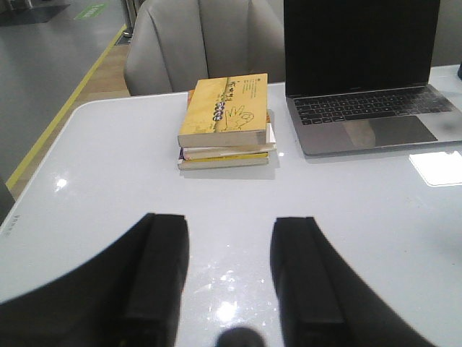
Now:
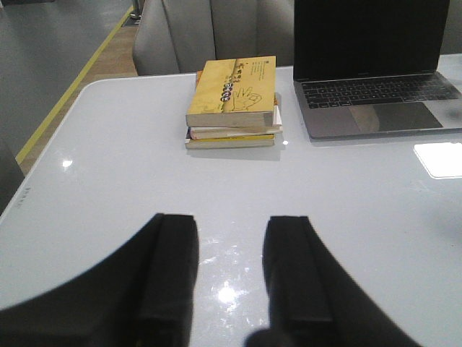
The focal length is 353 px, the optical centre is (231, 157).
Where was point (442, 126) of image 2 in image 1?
[436, 140]
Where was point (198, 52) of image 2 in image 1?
[190, 70]
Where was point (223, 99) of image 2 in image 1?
[215, 118]
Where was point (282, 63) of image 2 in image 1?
[274, 80]
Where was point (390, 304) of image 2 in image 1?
hidden
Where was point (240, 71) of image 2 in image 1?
[231, 90]
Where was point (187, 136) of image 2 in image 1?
[180, 157]
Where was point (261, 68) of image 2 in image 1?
[253, 86]
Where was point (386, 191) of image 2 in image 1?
[384, 209]
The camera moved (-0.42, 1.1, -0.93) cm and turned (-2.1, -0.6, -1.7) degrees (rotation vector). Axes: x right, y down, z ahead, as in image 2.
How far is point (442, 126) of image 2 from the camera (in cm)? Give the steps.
Same point in image 1: (436, 140)
Lens distortion: small
Without the rotation = (436, 140) rotated by (2.1, 0.6, 1.7) degrees = (442, 133)
Parallax in y = 133 − 126 = 7 px, too small to triangulate
Depth by eye ≈ 59.5 cm
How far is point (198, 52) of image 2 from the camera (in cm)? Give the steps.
Same point in image 1: (190, 70)
Lens distortion: small
Without the rotation = (190, 70) rotated by (2.1, 0.6, 1.7) degrees = (196, 55)
Parallax in y = 55 − 52 = 3 px, too small to triangulate
Depth by eye ≈ 107.8 cm
